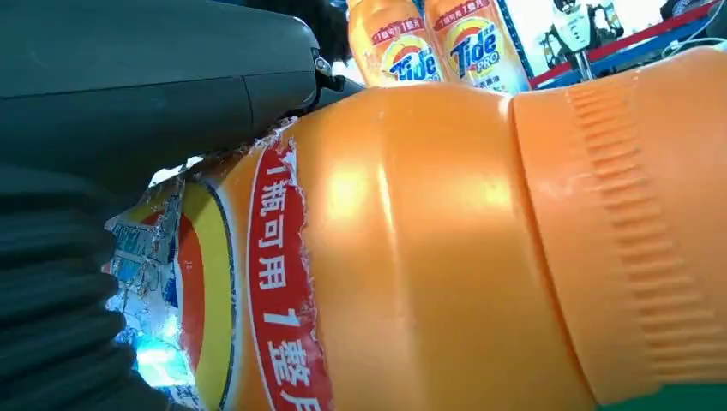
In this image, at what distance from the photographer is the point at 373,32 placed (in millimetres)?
370

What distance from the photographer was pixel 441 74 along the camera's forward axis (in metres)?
0.392

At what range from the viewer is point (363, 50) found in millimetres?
381

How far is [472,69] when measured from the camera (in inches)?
16.39
